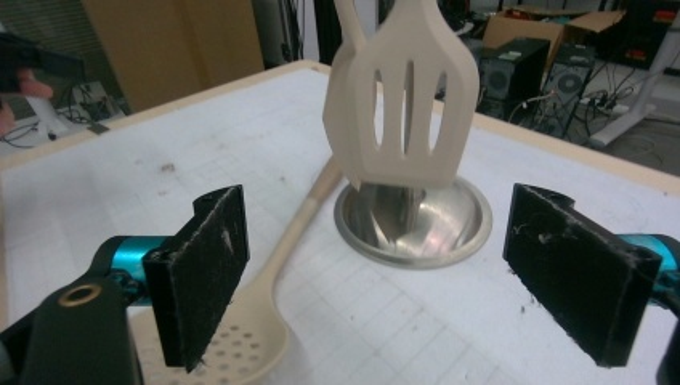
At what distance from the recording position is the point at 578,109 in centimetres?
178.0

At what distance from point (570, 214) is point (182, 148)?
1.591 ft

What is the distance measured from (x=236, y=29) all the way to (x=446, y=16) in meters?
1.774

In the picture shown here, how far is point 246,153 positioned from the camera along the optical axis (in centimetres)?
45.1

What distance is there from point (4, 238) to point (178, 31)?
1.631 meters

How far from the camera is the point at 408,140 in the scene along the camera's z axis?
0.226 metres

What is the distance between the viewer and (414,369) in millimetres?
218

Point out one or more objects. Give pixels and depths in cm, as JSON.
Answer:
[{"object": "bowl", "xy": [433, 228], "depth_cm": 30.7}]

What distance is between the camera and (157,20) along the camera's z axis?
5.314 ft

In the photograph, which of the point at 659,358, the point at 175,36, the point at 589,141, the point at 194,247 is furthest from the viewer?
the point at 175,36

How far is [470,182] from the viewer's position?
14.36 inches

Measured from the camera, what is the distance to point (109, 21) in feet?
5.016

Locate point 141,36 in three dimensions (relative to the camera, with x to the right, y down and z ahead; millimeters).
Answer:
(-927, -726, 1615)

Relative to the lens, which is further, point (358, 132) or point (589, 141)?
point (589, 141)

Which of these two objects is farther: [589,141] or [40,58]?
[589,141]

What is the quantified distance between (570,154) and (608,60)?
256.9cm

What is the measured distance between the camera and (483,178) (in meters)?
0.368

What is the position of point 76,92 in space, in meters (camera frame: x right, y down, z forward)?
(-1.532, -0.576, 2.004)
